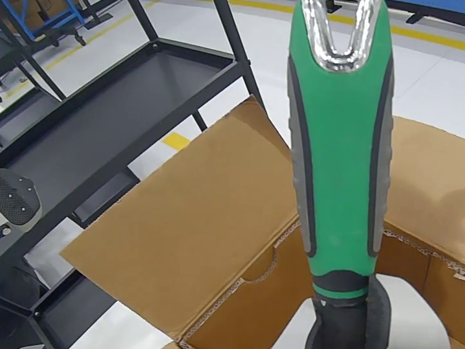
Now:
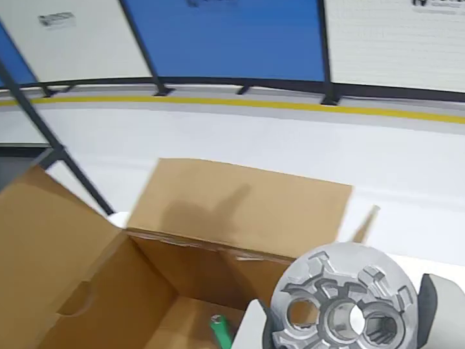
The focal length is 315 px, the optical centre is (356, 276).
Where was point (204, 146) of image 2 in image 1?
hidden
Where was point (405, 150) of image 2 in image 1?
out of view
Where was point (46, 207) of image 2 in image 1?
[255, 151]
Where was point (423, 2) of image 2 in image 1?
out of view
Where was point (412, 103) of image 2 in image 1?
out of view
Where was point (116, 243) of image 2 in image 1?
hidden
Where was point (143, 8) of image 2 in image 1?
out of view
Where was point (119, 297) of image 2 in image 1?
[297, 264]
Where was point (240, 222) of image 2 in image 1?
out of view
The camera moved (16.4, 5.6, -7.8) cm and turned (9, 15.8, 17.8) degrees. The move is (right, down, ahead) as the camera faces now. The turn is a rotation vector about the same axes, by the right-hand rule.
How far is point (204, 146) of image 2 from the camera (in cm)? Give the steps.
In image 1: hidden, so can't triangulate
Estimated depth ≈ 199.3 cm
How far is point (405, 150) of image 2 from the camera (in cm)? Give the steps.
In image 1: out of view, so can't triangulate
Estimated depth ≈ 190.4 cm
